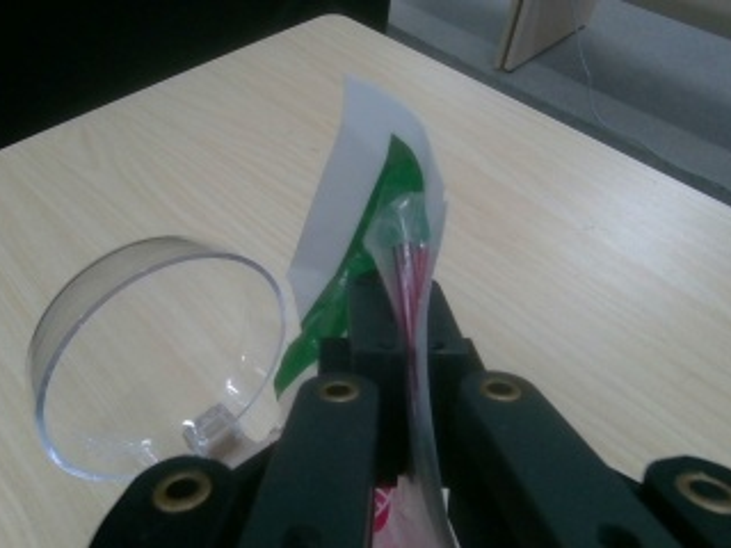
1. Please tell me the depth of the spot at column 524, row 192 as seen from the camera. [inches] Just the number.
16.4
2. For my depth test, please say which of the spot at column 133, row 345 and the spot at column 551, row 106 is the farther object.
spot at column 551, row 106
3. how far the spot at column 288, row 450 from the spot at column 133, row 345
[inches] Just the number.
11.2
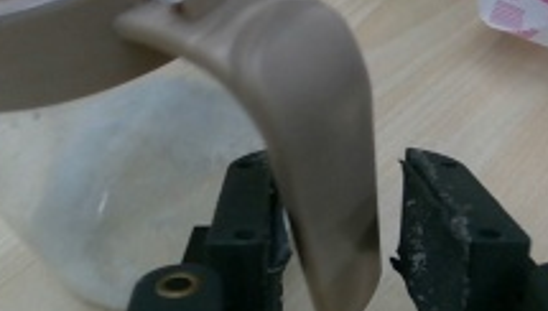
4. Please tell me the depth of the spot at column 164, row 281 as seen from the camera. [inches] Just the number.
2.8
5. For my depth test, please say which of the spot at column 327, row 299 and the spot at column 536, row 296 is the farther object.
spot at column 327, row 299
6. how far the spot at column 164, row 281 from the spot at column 279, row 149
[inches] Just the number.
0.9
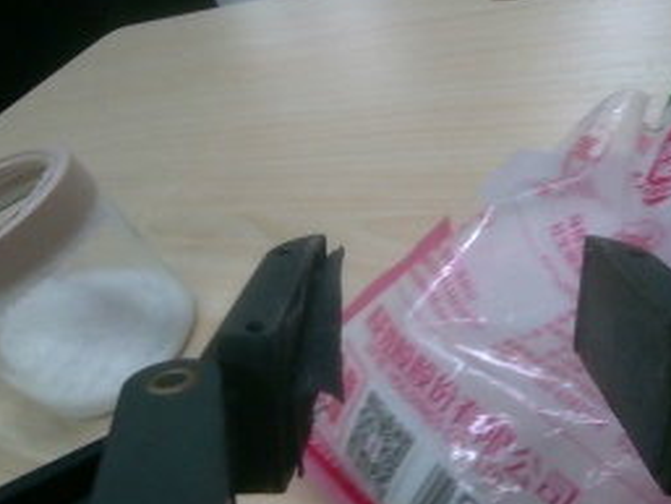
7. Please tell me the depth of the spot at column 332, row 139 as seen from the camera. [inches] Just the number.
13.8
8. For my depth test, please say which of the spot at column 546, row 408 and the spot at column 379, row 238 is the farther object.
spot at column 379, row 238
9. how far the spot at column 390, row 14 from the spot at column 518, row 223
[inches] Just the number.
13.7
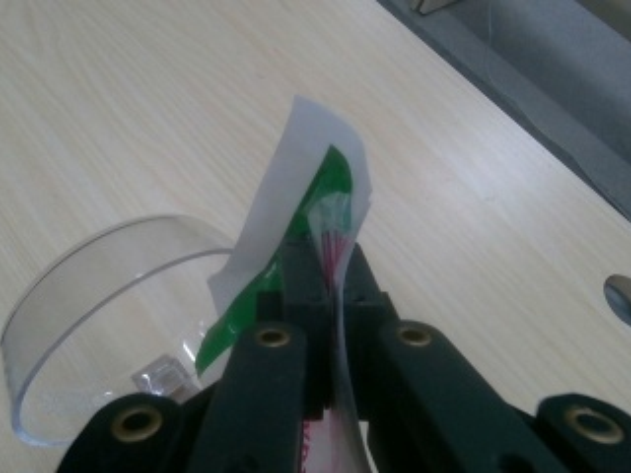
10. Please tell me the depth of the spot at column 58, row 418 as seen from the camera. [inches] Just the number.
8.8
11. For my depth test, please say which of the spot at column 182, row 196 and the spot at column 434, row 81 is the farther object.
spot at column 434, row 81
12. how far the spot at column 182, row 196 from the spot at column 434, row 81
[inches] Just the number.
11.5
